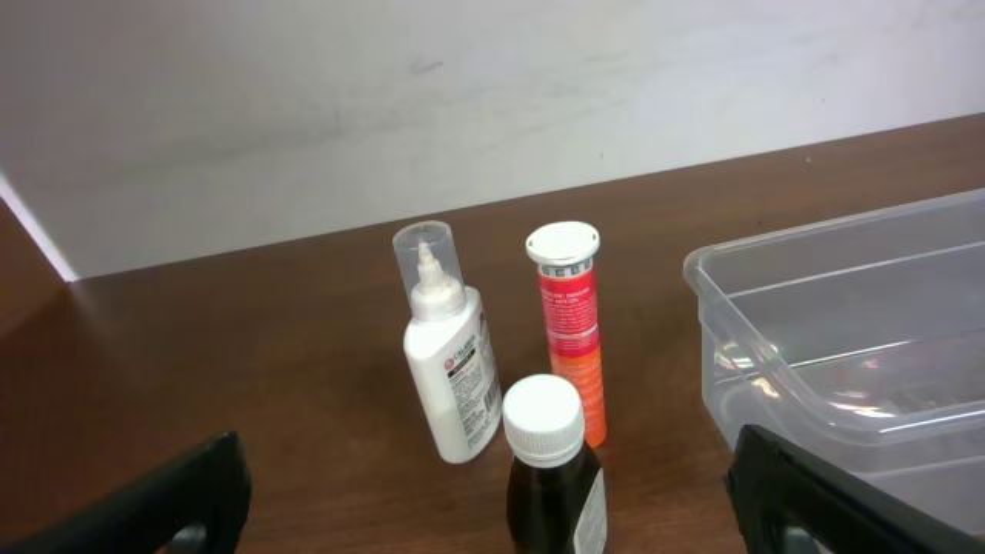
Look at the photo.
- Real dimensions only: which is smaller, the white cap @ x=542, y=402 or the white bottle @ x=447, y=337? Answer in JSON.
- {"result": "white cap"}
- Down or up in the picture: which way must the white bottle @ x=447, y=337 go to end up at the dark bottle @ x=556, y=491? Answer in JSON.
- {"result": "down"}
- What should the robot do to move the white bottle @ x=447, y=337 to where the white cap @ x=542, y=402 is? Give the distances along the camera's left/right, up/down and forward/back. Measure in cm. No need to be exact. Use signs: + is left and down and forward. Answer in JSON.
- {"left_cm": -4, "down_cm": 2, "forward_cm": -7}
